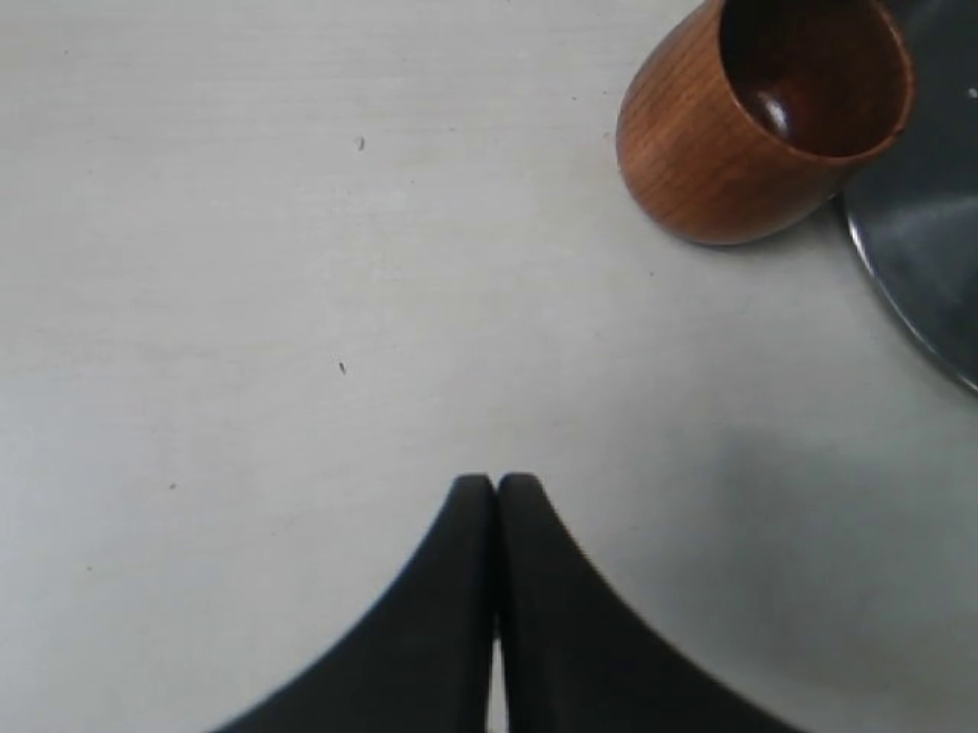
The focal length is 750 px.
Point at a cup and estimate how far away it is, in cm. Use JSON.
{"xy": [711, 167], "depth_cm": 22.6}
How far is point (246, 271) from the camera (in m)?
0.241
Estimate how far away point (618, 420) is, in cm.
26.0
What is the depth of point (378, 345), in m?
0.246
